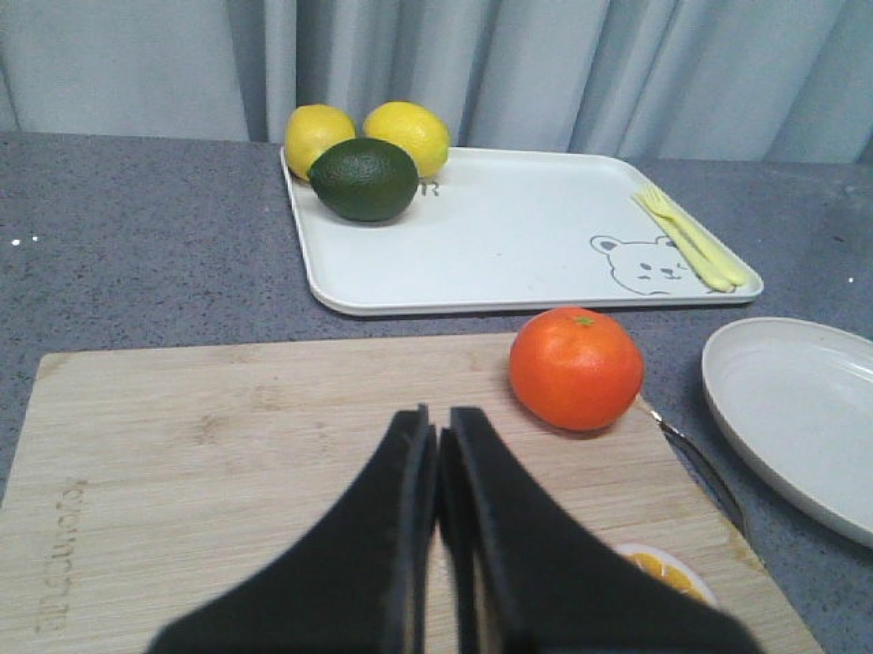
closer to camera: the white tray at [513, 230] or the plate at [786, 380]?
The plate
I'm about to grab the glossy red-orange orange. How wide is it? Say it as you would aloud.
Seven centimetres
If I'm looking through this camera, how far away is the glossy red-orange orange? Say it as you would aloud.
Thirty-four centimetres
